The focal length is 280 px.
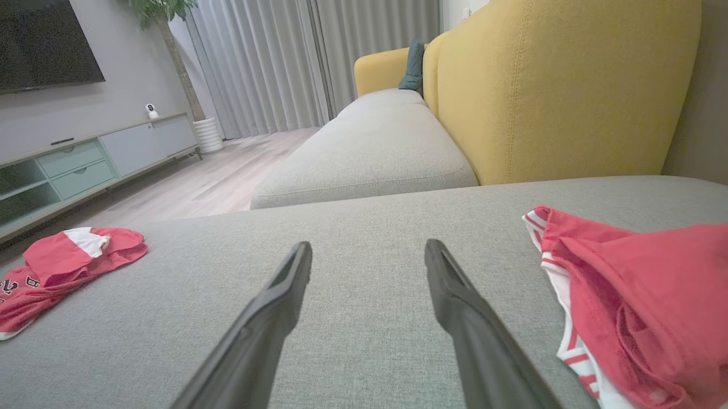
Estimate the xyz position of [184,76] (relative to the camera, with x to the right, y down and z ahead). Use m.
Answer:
(-1.943, -1.632, 2.958)

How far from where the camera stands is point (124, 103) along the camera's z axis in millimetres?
2419

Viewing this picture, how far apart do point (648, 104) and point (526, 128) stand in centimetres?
18.7

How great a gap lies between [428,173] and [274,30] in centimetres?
362.3

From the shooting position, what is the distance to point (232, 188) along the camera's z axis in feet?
6.205

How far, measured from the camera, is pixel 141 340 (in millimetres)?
246

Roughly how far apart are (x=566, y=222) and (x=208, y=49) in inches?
172.12

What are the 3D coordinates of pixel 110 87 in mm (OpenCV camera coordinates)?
(-2176, -1198, 2300)

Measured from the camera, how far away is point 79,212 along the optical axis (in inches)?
79.10

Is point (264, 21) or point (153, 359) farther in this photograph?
point (264, 21)

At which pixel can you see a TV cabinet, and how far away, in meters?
(85, 159), 1.848 meters

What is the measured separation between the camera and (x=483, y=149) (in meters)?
0.602

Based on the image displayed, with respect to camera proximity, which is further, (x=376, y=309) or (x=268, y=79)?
(x=268, y=79)

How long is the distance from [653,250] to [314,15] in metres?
3.919

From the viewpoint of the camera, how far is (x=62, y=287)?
326mm

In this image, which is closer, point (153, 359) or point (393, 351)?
point (393, 351)

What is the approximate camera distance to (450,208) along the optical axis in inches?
14.29

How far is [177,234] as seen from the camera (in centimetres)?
45.1
